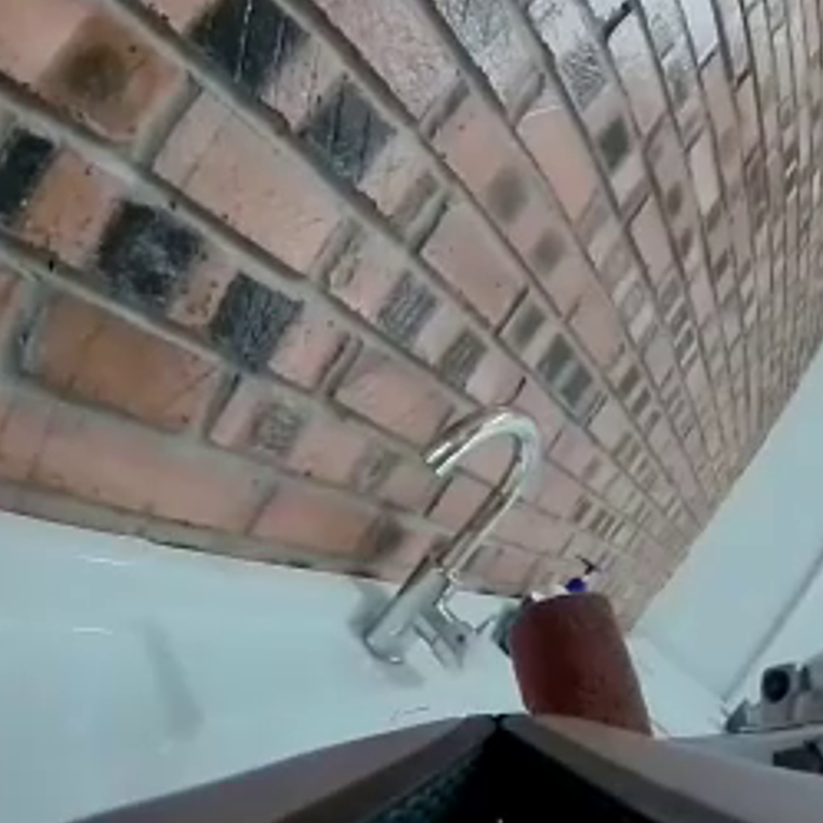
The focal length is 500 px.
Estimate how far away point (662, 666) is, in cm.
138.2
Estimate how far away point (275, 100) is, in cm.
21.5
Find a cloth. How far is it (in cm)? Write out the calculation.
Position in the image: (576, 659)
Edge pixels: (521, 688), (629, 655)
Size in pixels = sqrt((629 - 521)**2 + (688 - 655)**2) = 113 px
True size ~ 4.7 cm
Distance = focal length * true size / size in pixels = 500 * 4.7 / 113 = 20.8 cm
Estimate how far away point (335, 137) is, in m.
0.249
